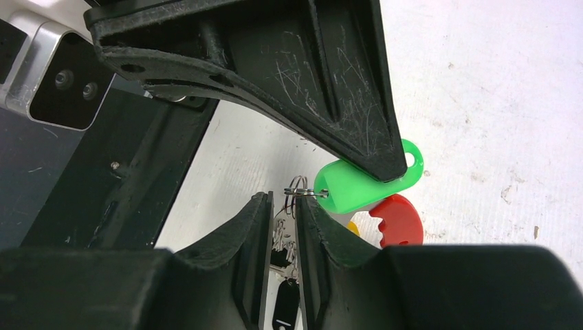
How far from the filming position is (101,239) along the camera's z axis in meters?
0.301

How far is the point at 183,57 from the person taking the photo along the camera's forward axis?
101 mm

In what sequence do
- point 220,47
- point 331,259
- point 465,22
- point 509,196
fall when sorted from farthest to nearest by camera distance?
point 465,22, point 509,196, point 220,47, point 331,259

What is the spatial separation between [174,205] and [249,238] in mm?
242

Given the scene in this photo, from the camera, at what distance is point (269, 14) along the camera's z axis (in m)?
0.111

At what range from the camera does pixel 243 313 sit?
8.1 cm

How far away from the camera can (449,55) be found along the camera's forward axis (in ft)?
1.141

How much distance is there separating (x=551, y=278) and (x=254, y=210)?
0.098 metres

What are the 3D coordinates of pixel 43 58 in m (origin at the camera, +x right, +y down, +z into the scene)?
(-0.099, -0.043, 0.119)

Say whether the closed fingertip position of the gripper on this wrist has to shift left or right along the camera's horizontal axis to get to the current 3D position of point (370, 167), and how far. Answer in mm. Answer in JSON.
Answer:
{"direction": "right", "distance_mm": 35}

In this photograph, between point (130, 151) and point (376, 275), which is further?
point (130, 151)

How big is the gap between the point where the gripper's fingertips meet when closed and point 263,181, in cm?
16.3

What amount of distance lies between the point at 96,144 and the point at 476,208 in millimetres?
409

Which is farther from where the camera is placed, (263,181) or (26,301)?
(263,181)

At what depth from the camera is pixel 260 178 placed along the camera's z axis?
1.025 feet

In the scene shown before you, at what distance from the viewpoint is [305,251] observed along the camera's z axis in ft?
0.387

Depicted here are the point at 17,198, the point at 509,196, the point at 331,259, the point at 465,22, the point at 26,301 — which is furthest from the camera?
the point at 465,22

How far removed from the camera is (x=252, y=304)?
10.2cm

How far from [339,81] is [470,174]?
0.250 meters

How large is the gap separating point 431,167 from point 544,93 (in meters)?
0.159

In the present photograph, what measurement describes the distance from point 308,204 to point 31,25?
0.130 m

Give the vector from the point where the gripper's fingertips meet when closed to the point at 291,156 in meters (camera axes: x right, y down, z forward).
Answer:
(0.005, -0.027, 0.169)

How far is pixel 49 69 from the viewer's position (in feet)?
0.398

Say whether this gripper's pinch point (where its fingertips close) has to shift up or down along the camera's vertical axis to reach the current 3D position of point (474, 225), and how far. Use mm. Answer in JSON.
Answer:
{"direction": "down", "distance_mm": 40}

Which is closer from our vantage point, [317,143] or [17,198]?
[317,143]

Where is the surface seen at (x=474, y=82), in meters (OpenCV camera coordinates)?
(0.209, -0.093, 0.334)

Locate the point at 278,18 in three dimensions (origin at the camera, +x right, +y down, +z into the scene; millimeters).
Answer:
(-4, -56, 113)
